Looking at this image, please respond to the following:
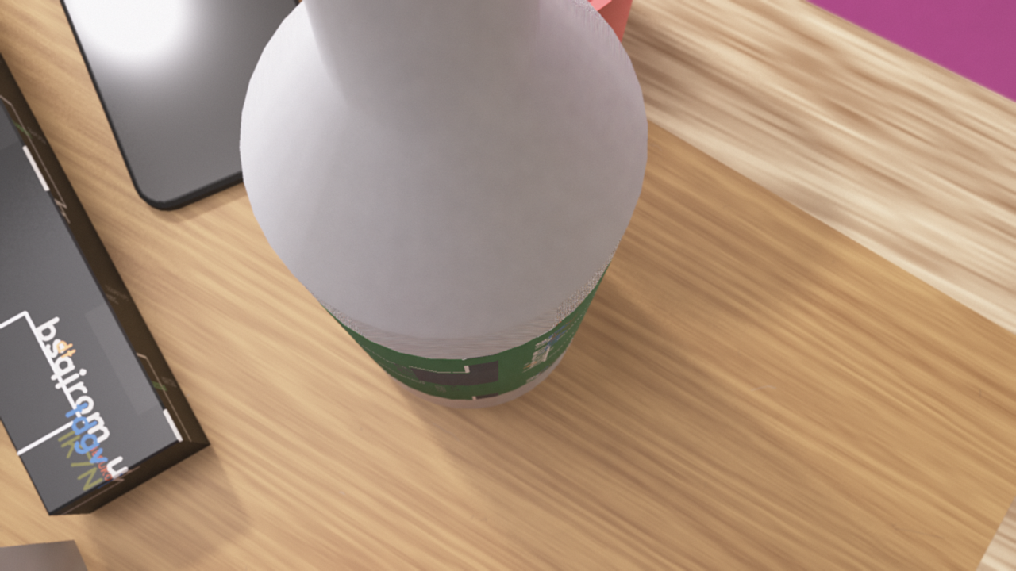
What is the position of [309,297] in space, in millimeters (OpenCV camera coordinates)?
(-68, 4, 402)

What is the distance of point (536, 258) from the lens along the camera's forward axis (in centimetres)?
20.0

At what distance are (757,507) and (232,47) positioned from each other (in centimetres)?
23.8

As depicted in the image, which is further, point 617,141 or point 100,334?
point 100,334

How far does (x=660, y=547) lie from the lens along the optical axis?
389mm

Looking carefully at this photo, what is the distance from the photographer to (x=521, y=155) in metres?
0.178

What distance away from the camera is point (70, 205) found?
38.7 centimetres

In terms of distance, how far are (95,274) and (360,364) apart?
90mm

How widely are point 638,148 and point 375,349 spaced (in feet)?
0.276

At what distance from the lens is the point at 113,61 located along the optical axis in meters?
0.408

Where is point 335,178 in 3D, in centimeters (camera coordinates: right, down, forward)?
(-2.7, -1.7, 18.3)

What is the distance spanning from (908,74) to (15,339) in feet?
1.024

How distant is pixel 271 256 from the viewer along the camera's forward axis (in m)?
0.405

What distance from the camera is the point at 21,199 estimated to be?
0.369 metres

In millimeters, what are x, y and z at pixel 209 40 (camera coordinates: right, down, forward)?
(-103, -85, 409)

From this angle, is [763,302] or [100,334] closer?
[100,334]

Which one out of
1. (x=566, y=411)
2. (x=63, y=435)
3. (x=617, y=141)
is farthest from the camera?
(x=566, y=411)

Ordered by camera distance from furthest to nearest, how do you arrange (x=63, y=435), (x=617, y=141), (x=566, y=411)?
(x=566, y=411) > (x=63, y=435) > (x=617, y=141)

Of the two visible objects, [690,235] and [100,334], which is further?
[690,235]

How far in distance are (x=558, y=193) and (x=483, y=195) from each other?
0.053 ft

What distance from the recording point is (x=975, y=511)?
0.392 meters

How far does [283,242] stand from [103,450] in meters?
0.177

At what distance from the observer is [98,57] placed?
1.339ft
